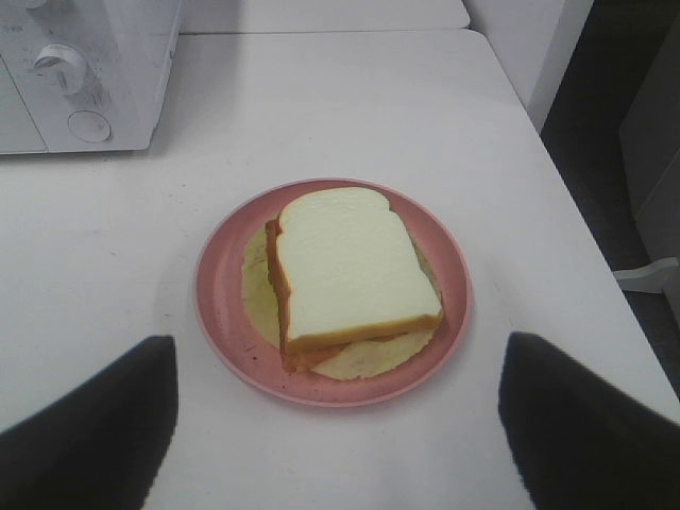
point (x=355, y=36) vs point (x=368, y=391) closest - Point (x=368, y=391)
3D dist the sandwich at pixel (x=346, y=272) to point (x=368, y=391) - 8.1 centimeters
depth to point (x=112, y=48) - 42.9 centimeters
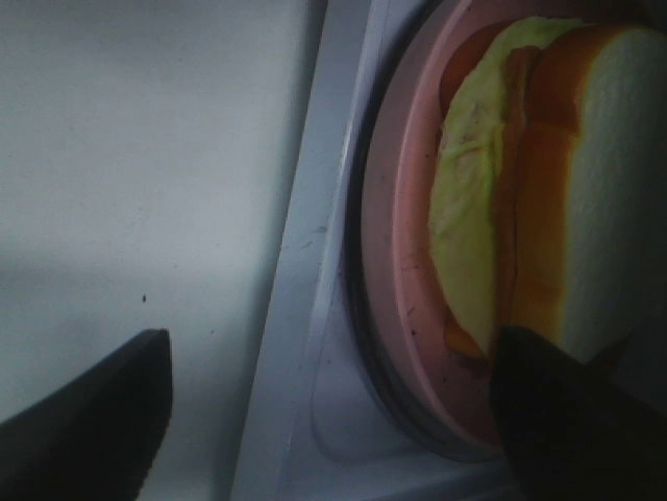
3D dist point (x=85, y=318) to the sandwich at pixel (x=542, y=177) - 17.2 centimeters
depth to the sandwich at pixel (x=542, y=177) - 18.9 centimeters
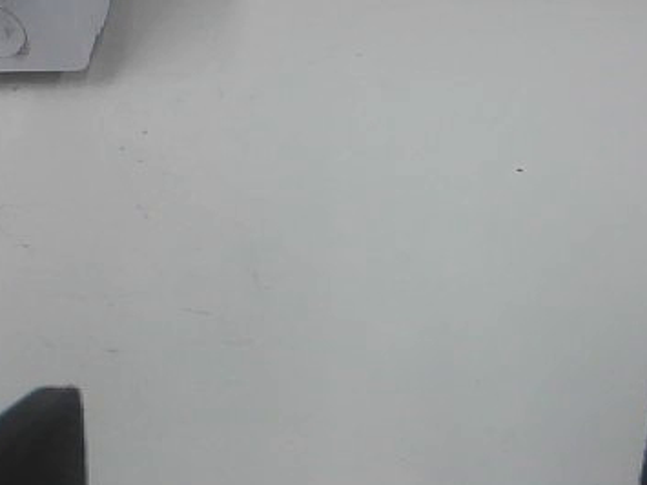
3D dist point (x=452, y=172) to point (x=443, y=383) - 13.2 centimeters
depth to point (x=232, y=117) - 52.2 centimeters
